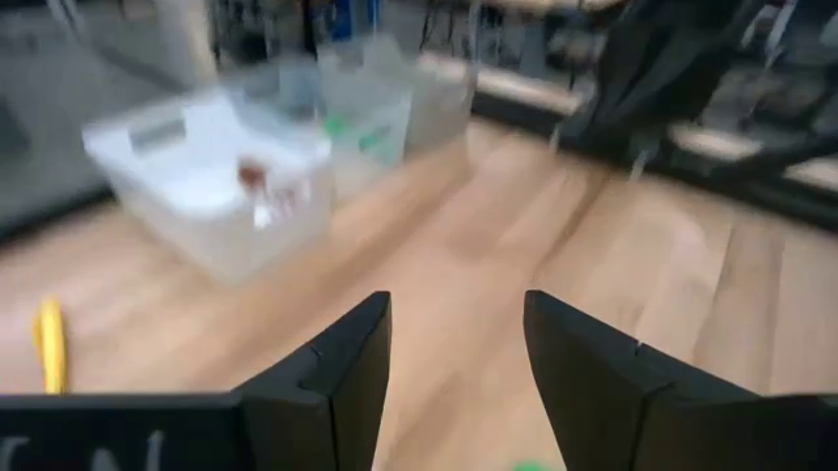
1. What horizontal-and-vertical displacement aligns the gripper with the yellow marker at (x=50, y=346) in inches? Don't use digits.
Eleven inches left, then four inches down.
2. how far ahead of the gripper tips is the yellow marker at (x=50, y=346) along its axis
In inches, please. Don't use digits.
Six inches.
